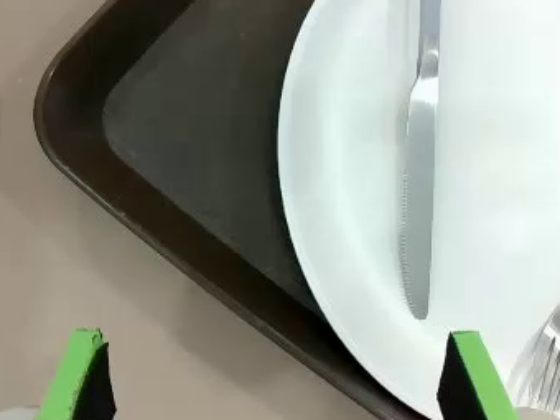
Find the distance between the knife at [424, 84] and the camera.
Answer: Roughly 24.2 centimetres.
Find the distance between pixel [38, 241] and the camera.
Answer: Roughly 23.2 centimetres.
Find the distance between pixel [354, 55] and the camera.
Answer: Roughly 23.9 centimetres.
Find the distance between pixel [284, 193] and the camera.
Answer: Roughly 22.5 centimetres.
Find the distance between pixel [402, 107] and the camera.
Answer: Roughly 24.5 centimetres.
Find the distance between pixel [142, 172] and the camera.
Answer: Roughly 23.8 centimetres.
